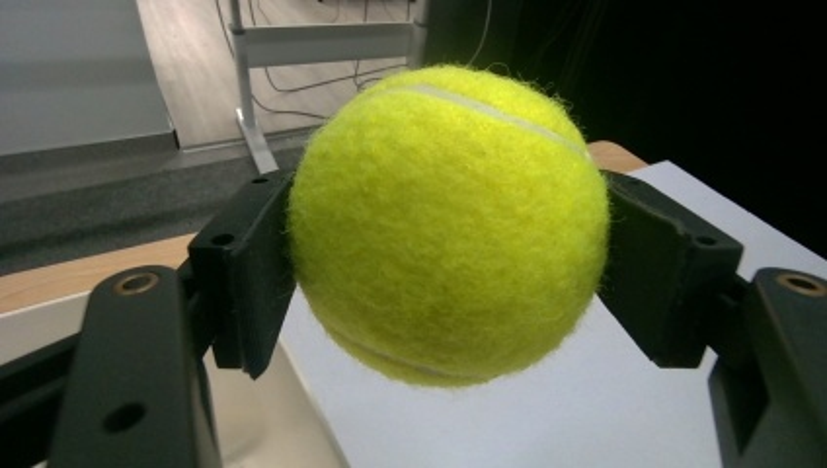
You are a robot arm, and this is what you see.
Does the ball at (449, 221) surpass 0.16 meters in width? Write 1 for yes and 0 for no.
0
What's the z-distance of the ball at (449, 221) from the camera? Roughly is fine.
0.08 meters.
